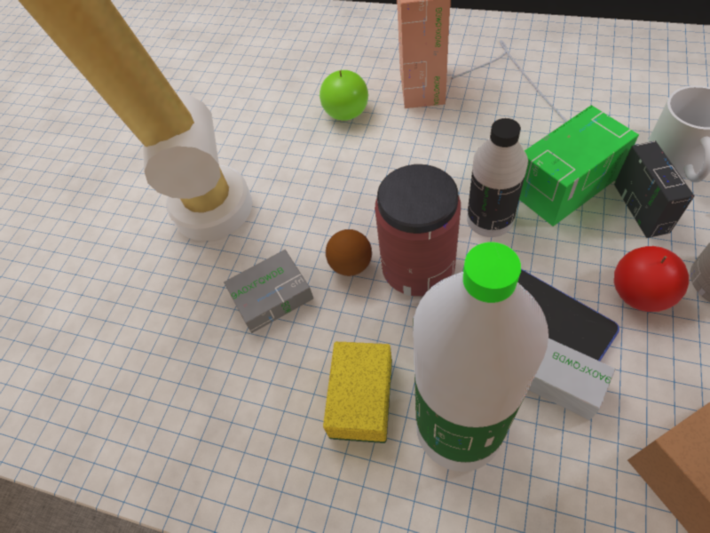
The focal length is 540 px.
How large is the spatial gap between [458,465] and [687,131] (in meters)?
0.472

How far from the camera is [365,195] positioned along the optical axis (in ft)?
2.395

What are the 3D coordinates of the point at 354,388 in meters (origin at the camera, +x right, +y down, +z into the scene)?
(0.000, 0.124, 0.544)

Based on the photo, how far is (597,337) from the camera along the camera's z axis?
580mm

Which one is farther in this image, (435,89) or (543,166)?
(435,89)

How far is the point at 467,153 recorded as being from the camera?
75.2 centimetres

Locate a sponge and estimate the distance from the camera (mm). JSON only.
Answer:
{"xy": [358, 392], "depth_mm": 541}

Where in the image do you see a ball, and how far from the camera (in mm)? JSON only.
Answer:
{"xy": [348, 252], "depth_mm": 620}

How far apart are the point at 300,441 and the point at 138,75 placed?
15.93 inches

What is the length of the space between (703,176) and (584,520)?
0.418m

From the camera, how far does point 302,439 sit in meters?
0.562

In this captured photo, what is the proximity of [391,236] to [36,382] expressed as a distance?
1.482ft

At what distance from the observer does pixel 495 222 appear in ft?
2.121

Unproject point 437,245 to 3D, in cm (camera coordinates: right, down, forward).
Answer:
(8.5, -2.1, 55.0)

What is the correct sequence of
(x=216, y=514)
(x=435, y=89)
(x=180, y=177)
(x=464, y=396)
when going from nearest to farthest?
(x=464, y=396)
(x=216, y=514)
(x=180, y=177)
(x=435, y=89)

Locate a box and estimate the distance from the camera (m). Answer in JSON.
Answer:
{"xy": [652, 189], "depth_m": 0.613}

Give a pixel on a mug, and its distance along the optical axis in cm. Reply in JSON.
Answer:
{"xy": [685, 136], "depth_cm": 63.9}

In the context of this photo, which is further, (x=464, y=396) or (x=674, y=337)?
(x=674, y=337)

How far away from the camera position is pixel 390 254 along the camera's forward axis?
581 mm

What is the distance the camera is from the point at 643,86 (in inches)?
30.91

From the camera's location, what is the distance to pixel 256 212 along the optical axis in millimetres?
734
